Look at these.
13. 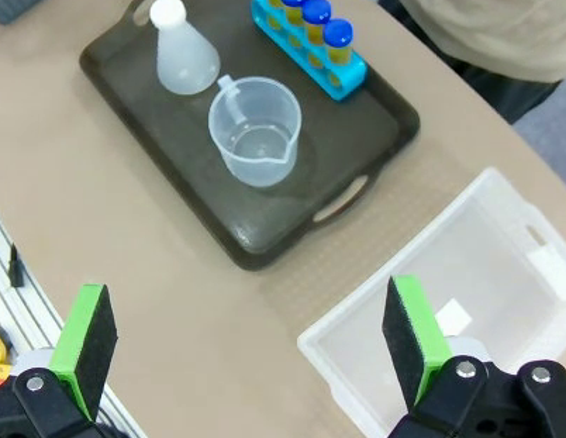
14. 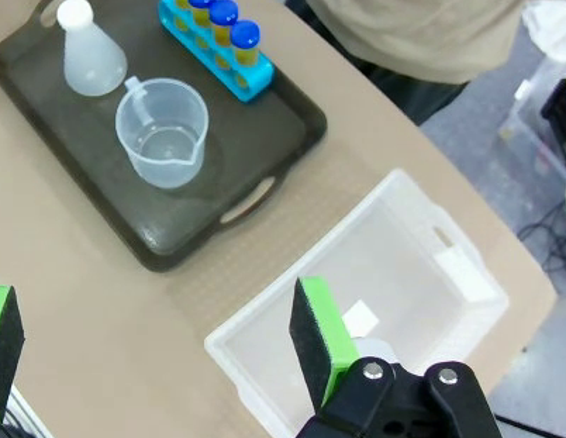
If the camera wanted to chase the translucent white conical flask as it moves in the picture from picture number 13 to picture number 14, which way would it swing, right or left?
left
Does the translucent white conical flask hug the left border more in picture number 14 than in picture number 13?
yes
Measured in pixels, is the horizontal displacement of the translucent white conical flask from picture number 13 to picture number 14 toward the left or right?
left
